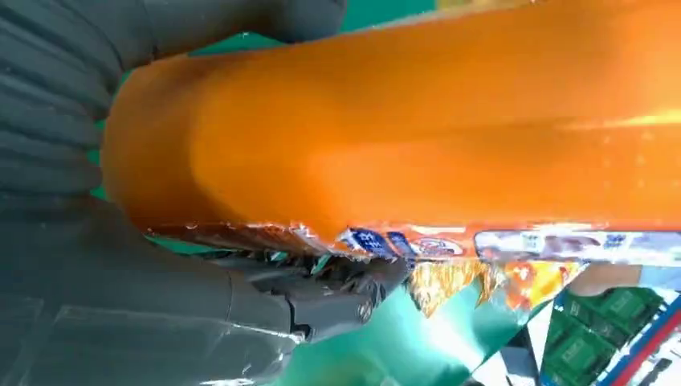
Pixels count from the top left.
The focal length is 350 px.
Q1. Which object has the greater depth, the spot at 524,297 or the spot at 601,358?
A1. The spot at 601,358

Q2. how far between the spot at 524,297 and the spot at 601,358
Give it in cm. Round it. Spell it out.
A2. Two hundred thirty-five centimetres

